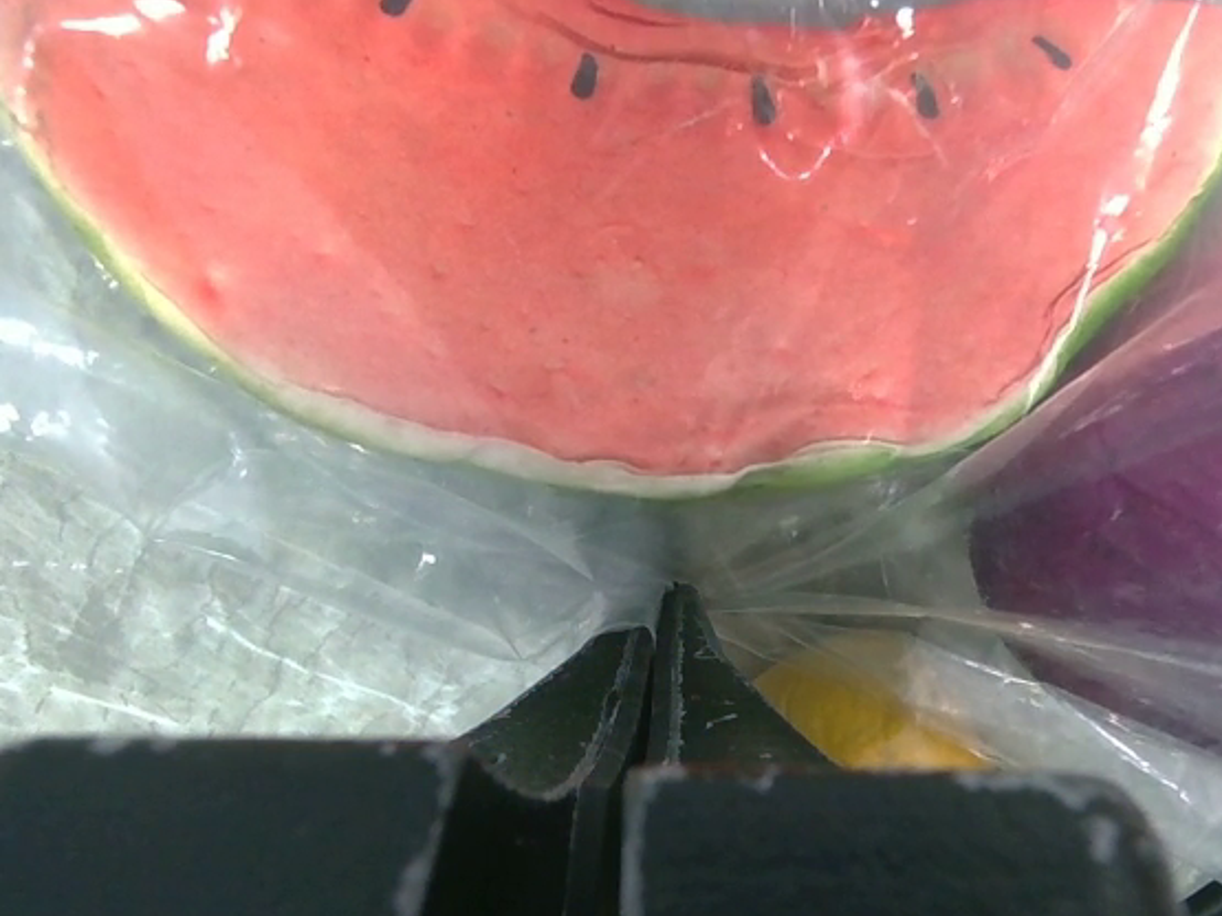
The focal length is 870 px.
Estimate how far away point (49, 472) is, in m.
0.131
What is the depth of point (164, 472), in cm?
13.3
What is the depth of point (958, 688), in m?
0.162
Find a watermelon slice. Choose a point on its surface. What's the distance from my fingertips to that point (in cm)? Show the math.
Where the fingertips would meet: at (667, 601), depth ≈ 14.9 cm
Watermelon slice: at (637, 230), depth ≈ 10.7 cm
Ahead = object depth − fingertip depth = 10.7 − 14.9 = -4.2 cm
Right of the fingertips ≈ -0.2 cm
Down from the fingertips ≈ -5.1 cm
Straight-line distance = √(ahead² + right² + down²) = √((-4.2)² + (-0.2)² + (-5.1)²) = 6.6 cm
